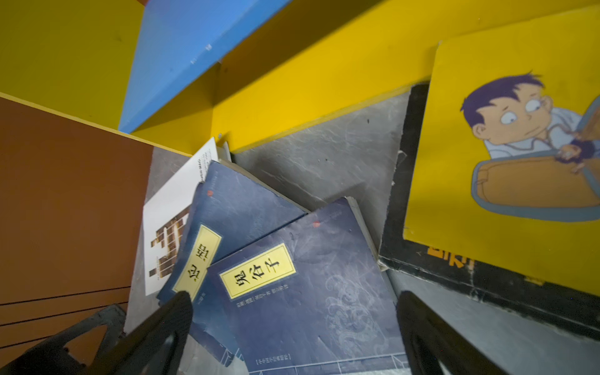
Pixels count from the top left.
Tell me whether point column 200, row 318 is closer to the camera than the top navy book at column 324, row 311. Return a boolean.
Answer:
false
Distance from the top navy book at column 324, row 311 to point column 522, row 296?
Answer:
Estimated: 13.9 cm.
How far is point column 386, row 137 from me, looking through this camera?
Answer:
Looks like 21.1 cm.
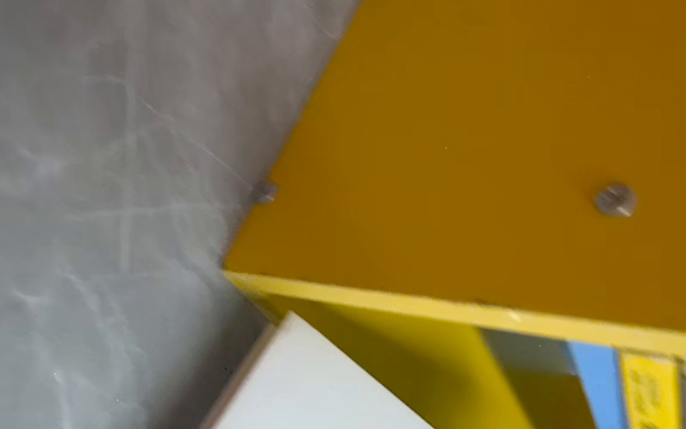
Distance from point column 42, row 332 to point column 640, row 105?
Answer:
Estimated: 19.1 cm.
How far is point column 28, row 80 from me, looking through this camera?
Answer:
Looks like 16.8 cm.
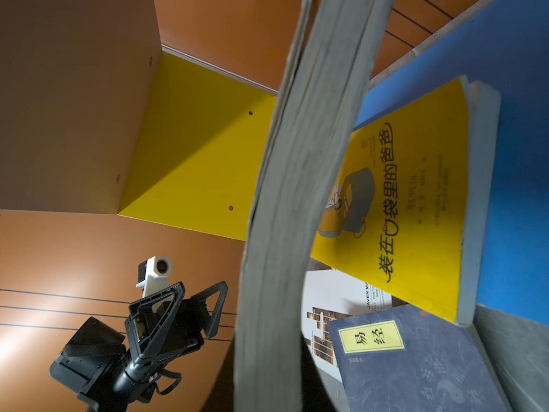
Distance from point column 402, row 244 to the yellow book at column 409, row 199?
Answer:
Estimated: 3.3 cm.
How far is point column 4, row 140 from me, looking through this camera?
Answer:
Looks like 9.2 cm.
